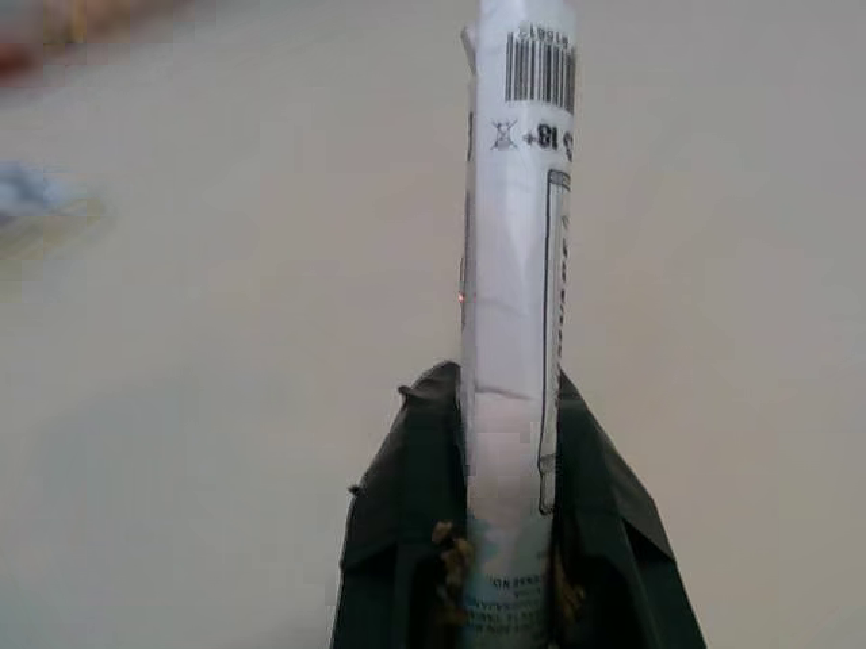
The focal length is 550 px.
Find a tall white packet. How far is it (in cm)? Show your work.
Location: (524, 39)
Opposite edges: (462, 323), (560, 325)
Size in the image = √((560 - 462)² + (325 - 323)²) = 98 px
True size ≈ 1.2 cm
Distance = focal length · true size / size in the image = 550 · 1.2 / 98 = 6.7 cm
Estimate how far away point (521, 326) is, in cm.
6.4
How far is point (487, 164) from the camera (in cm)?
6.6
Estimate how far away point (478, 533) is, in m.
0.06
